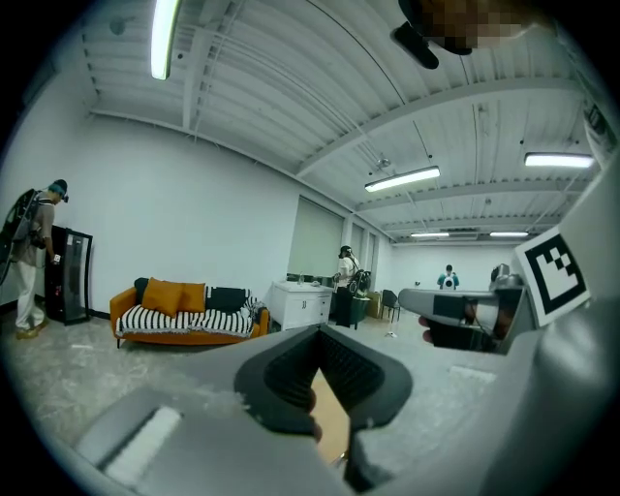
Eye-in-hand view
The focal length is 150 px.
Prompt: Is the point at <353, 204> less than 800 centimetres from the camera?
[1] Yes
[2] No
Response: [1]

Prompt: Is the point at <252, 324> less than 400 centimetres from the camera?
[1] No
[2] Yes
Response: [2]

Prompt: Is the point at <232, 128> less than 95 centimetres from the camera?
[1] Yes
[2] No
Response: [2]

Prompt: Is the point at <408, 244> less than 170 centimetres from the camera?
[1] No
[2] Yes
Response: [1]

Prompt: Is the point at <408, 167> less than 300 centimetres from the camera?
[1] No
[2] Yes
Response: [2]

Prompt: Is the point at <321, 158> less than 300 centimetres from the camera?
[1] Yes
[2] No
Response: [1]

